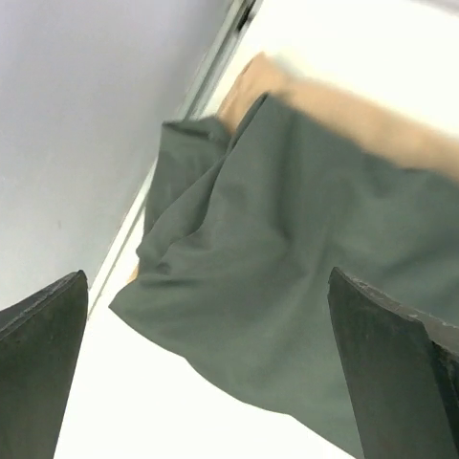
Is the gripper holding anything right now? No, it doesn't appear to be.
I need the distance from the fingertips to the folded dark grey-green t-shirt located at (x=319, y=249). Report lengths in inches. 6.6 inches.
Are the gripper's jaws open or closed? Open.
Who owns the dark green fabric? Can't tell from the photo.
